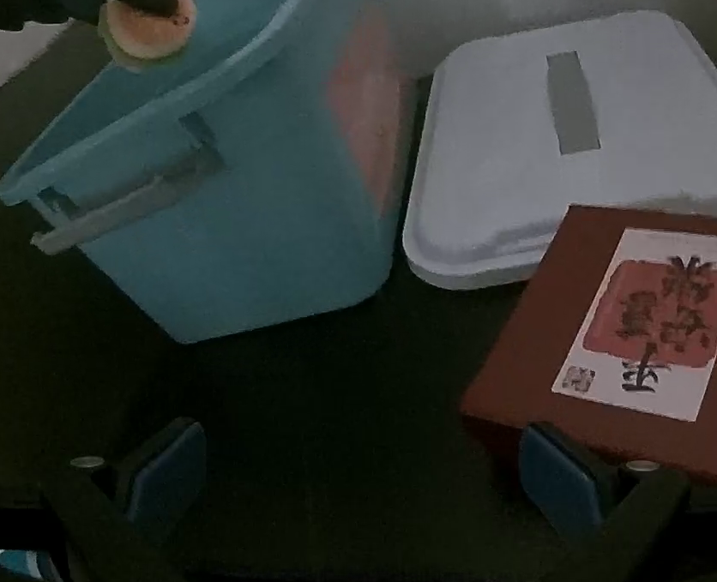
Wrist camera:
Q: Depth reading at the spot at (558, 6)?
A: about 485 millimeters
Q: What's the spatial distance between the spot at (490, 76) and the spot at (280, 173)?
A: about 213 millimeters
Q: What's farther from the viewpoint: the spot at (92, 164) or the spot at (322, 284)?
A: the spot at (322, 284)
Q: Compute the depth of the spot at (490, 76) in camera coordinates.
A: about 417 millimeters
